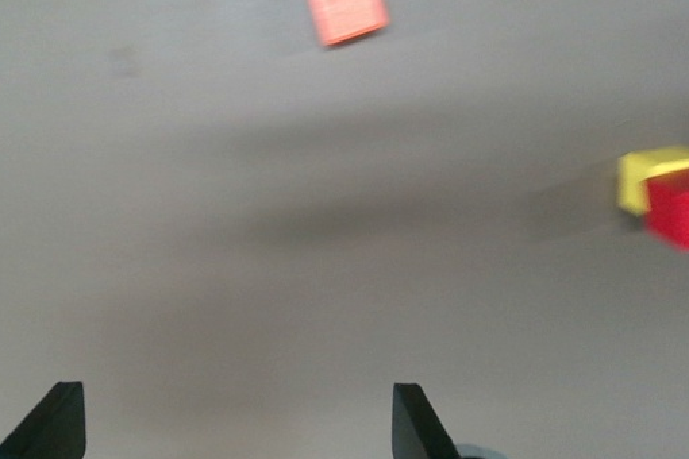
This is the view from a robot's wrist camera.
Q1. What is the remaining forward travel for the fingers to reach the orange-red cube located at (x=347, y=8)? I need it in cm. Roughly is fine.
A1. 27 centimeters

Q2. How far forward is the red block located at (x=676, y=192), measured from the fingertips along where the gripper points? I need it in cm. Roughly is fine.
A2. 25 centimeters

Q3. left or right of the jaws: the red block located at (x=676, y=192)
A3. right

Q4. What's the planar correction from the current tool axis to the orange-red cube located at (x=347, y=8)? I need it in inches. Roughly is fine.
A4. 3 inches to the right / 7 inches up

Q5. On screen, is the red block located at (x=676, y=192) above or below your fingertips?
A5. above

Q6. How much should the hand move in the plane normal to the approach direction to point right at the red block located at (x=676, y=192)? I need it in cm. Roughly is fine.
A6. 32 centimeters to the right / 4 centimeters up

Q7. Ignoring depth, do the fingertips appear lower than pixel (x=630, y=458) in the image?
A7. no

